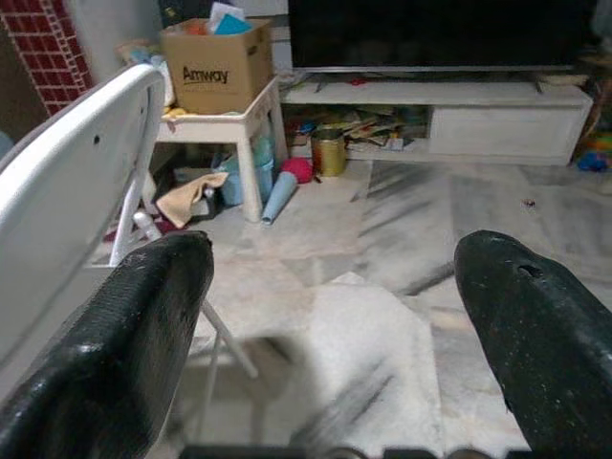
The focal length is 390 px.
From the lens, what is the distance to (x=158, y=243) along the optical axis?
0.08 metres

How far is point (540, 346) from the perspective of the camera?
0.222ft

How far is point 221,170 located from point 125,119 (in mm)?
909

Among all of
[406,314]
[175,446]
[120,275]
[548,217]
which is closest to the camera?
[120,275]

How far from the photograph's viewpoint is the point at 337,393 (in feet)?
2.81

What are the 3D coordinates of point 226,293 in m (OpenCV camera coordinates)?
(-0.231, 0.173, 1.100)

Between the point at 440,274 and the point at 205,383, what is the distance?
0.69 meters

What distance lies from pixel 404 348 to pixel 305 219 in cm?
58.2

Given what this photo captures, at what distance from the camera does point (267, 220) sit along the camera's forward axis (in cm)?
133.9

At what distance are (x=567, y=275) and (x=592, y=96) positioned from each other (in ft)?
5.88

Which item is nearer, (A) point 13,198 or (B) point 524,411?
(B) point 524,411

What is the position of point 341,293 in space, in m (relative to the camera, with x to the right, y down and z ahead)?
(0.095, 0.170, 1.078)

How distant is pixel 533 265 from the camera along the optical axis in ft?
0.23

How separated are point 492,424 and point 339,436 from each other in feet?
1.03

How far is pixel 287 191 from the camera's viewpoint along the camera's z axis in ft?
4.65

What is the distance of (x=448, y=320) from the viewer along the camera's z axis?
98.3 centimetres

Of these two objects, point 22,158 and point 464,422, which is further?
point 464,422

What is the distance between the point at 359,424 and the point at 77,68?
1.20 m

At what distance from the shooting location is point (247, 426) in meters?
0.81

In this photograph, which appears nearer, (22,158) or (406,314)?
(22,158)

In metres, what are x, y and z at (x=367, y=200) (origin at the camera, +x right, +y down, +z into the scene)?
(0.218, -0.115, 1.416)

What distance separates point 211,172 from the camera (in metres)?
1.33

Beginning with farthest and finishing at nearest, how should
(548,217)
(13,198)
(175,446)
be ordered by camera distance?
(548,217) → (175,446) → (13,198)
